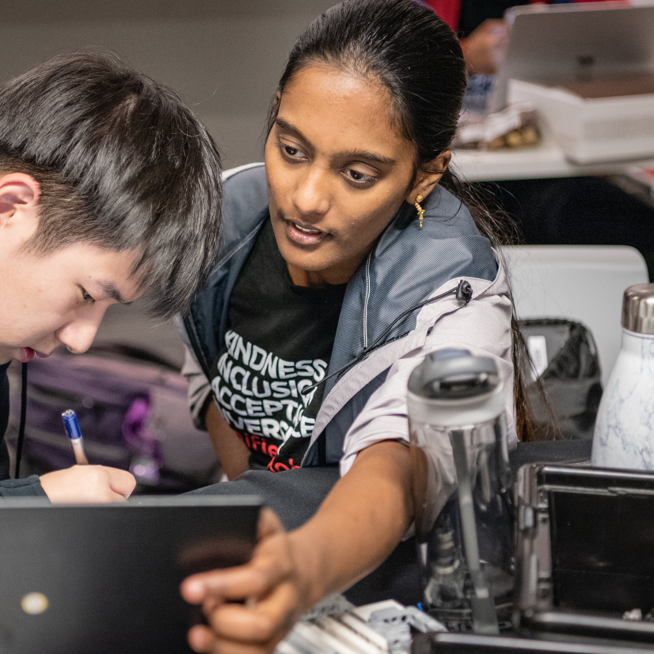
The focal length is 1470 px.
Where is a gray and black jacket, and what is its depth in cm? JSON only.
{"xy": [369, 315], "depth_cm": 161.7}
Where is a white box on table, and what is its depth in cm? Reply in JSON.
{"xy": [632, 113], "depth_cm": 243.2}
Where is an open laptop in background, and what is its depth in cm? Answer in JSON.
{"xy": [585, 41], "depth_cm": 257.5}
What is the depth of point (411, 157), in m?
1.612
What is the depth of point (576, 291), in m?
2.019
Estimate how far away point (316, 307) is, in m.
1.740
